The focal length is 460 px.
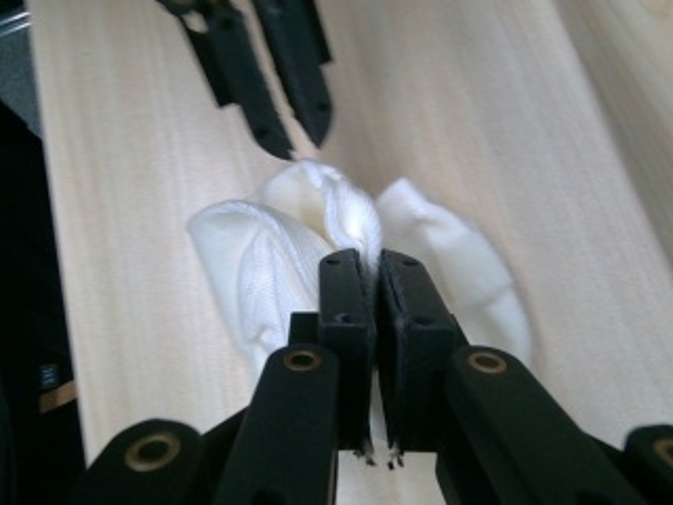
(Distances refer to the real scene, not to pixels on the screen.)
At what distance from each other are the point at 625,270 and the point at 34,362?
0.999 ft

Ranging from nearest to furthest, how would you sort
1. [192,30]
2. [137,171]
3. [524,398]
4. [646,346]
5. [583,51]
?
1. [524,398]
2. [192,30]
3. [646,346]
4. [583,51]
5. [137,171]

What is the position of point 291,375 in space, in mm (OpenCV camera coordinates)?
(-6, 16, 60)

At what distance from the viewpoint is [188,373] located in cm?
16.1

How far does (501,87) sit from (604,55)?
3.5 cm

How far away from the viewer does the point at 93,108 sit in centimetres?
19.0

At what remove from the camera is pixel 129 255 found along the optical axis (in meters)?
0.174

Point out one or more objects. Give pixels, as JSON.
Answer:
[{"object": "cloth", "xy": [255, 261]}]

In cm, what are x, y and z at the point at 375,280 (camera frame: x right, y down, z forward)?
(0.8, 0.6, 9.1)

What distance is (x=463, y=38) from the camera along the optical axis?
169mm

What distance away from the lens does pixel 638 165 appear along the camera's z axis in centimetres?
15.0

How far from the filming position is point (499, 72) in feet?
0.538

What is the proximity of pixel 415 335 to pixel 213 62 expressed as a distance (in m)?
0.086

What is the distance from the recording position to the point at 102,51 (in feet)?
0.642

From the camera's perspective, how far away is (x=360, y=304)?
0.072 meters

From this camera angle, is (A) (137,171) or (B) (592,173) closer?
(B) (592,173)

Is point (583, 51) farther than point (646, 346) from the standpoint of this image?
Yes

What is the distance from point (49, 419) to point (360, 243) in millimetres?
259
